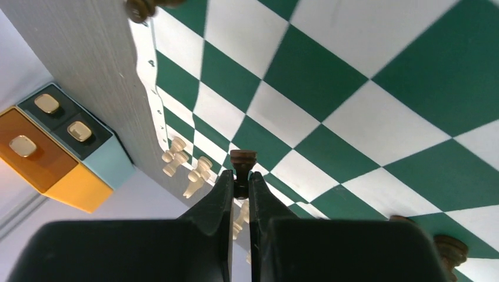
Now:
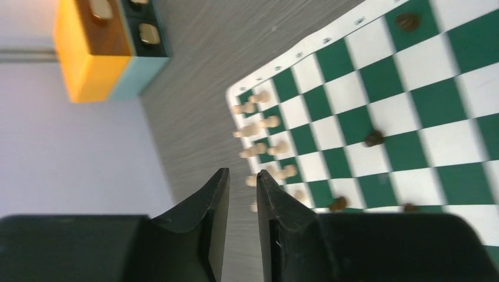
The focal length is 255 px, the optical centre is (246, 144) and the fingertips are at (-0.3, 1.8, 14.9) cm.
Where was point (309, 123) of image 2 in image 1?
[227, 154]
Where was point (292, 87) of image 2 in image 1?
[184, 124]
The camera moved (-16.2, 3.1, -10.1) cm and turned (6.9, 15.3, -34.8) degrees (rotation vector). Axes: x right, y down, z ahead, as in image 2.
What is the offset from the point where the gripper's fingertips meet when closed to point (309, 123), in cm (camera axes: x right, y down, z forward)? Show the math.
Match in image 1: (227, 154)
Lens distortion: small
With the camera's turn undone = (227, 154) rotated by (-6.9, -15.3, 34.8) degrees = (147, 150)
Parallax in x = 147 - 309 = -162 px
Pixels from centre = 147 - 246 = -99 px
Depth = (focal length · move right - pixels from centre · move ahead) / parallax = (255 · (-16.2) - (-99) · (-10.1)) / (-162) = (-4131 - 999.9) / (-162) = -5130.9 / (-162) = 31.7 cm
Right of the camera = (x - centre x) · depth / focal length = (309 - 246) · 31.7 / 255 = 7.8 cm
Down from the camera = (y - centre y) · depth / focal length = (123 - 144) · 31.7 / 255 = -2.6 cm
Offset = (right, down, depth) - fingertips = (7.8, -2.6, 31.7) - (-0.3, 1.8, 14.9) = (8.1, -4.4, 16.8) cm
Is that point where the fingertips would close? no
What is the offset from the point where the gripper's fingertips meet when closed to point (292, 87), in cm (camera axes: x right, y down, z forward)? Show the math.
Match in image 1: (184, 124)
Lens distortion: small
With the camera's turn undone = (184, 124) rotated by (-6.9, -15.3, 34.8) degrees = (127, 97)
Parallax in x = 127 - 292 = -165 px
Pixels from centre = 127 - 246 = -119 px
Depth = (focal length · move right - pixels from centre · move ahead) / parallax = (255 · (-16.2) - (-119) · (-10.1)) / (-165) = (-4131 - 1201.9) / (-165) = -5332.9 / (-165) = 32.3 cm
Right of the camera = (x - centre x) · depth / focal length = (292 - 246) · 32.3 / 255 = 5.8 cm
Down from the camera = (y - centre y) · depth / focal length = (87 - 144) · 32.3 / 255 = -7.2 cm
Offset = (right, down, depth) - fingertips = (5.8, -7.2, 32.3) - (-0.3, 1.8, 14.9) = (6.1, -9.0, 17.4) cm
Is that point where the fingertips would close? no
